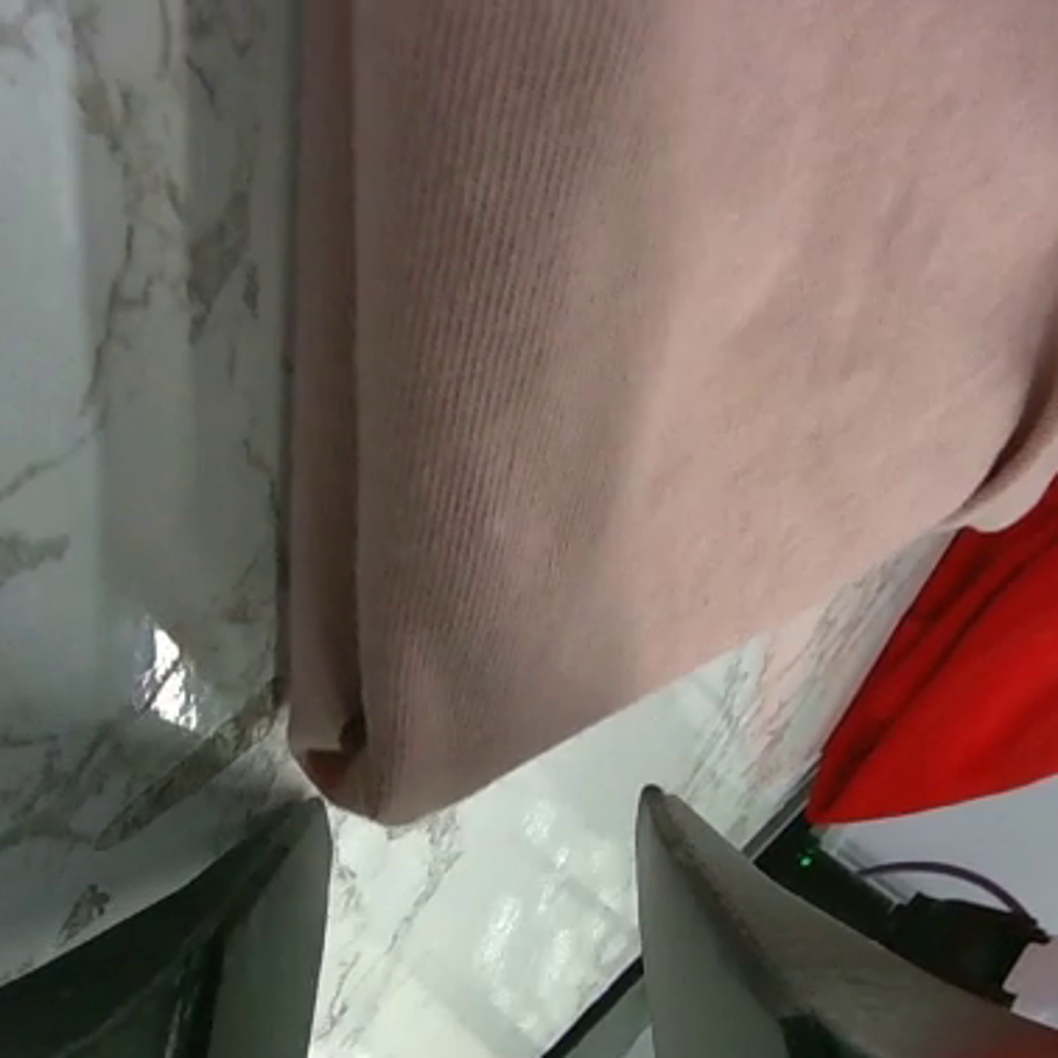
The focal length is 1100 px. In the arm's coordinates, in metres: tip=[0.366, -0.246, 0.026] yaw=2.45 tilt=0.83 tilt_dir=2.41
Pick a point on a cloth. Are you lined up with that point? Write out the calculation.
Cloth: at (703, 300)
Going straight down, the gripper lands at: (383, 741)
Offset right in the picture ≈ 0.016 m
Offset up in the picture ≈ 0.076 m
Picture right, in the arm's axes = (cos(yaw), sin(yaw)) = (cos(2.45), sin(2.45)) = (-0.770, 0.638)
Picture up, in the arm's axes = (-sin(yaw), cos(yaw)) = (-0.638, -0.770)
Move = offset right × picture right + offset up × picture up = 0.016 × (-0.770, 0.638) + 0.076 × (-0.638, -0.770) = (-0.061, -0.048) m
New position = tip + move = (0.366, -0.246) + (-0.061, -0.048) = (0.305, -0.294) m
Distance to move = √((-0.061)² + (-0.048)²) = 0.078 m
Lined up (within 0.02 m)? 0.078 ≥ 0.02, so no
